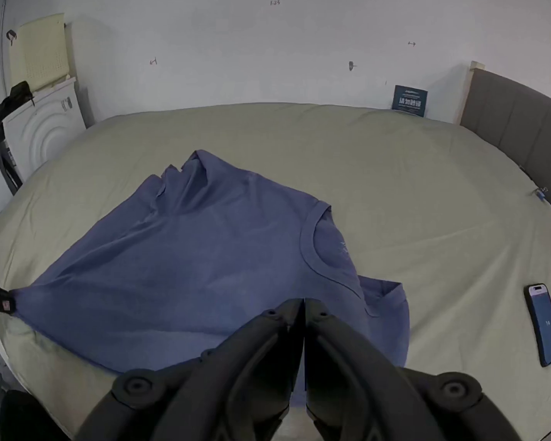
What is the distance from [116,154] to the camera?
0.583m

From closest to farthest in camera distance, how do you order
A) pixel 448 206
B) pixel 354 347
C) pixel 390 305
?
pixel 354 347 < pixel 390 305 < pixel 448 206

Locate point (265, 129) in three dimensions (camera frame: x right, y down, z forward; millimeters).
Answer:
(-34, -271, 618)

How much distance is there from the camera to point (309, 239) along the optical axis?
0.924 feet

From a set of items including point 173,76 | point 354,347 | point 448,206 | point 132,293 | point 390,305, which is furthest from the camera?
point 173,76

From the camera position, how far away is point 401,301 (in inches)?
8.13

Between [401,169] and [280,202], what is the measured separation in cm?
30.4

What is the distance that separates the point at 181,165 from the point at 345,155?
390 millimetres

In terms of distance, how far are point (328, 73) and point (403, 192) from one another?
72.9 centimetres

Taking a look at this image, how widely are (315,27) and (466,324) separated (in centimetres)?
105.4

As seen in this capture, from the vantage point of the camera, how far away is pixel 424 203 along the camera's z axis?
344mm

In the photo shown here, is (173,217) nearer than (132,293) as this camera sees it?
No

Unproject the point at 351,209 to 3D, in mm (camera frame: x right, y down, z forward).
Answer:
(125, -18, 349)

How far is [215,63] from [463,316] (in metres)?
1.178

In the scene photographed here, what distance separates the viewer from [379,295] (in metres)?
0.223

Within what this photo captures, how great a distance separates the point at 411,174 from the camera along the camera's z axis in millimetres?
414

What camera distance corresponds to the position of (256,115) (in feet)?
2.416

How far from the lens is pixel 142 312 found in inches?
9.03

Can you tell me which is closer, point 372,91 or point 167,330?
point 167,330

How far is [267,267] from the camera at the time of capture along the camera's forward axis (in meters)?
0.264

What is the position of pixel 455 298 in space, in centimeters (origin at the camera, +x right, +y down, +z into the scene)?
(23.6, 11.2, 21.5)

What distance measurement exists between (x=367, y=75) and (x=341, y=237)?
0.880 m

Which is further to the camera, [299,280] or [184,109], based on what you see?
[184,109]
